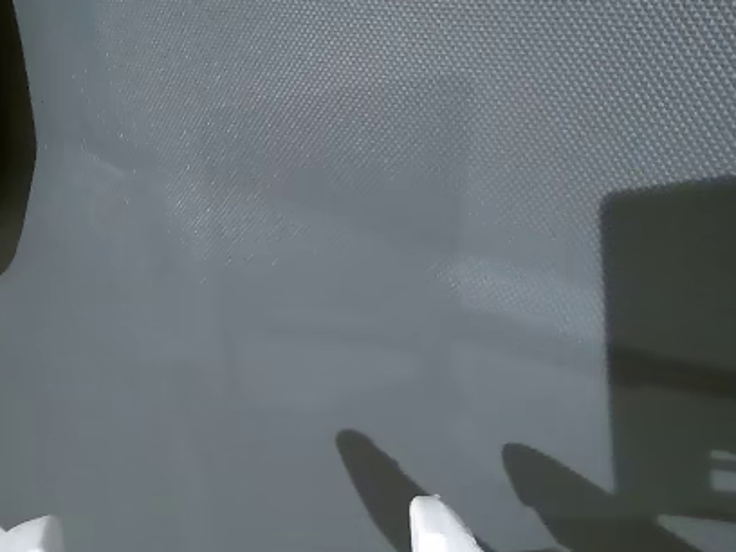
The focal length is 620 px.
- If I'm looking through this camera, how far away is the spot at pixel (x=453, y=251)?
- Around 11.9 centimeters.
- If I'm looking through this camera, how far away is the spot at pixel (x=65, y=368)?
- Around 22.6 centimeters.
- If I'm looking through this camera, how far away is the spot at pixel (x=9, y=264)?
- Around 22.3 centimeters.
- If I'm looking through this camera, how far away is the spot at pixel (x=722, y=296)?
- Around 9.6 centimeters.
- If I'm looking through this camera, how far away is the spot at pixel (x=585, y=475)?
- Around 11.9 centimeters.
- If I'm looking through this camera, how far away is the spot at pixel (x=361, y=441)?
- Around 15.0 centimeters.
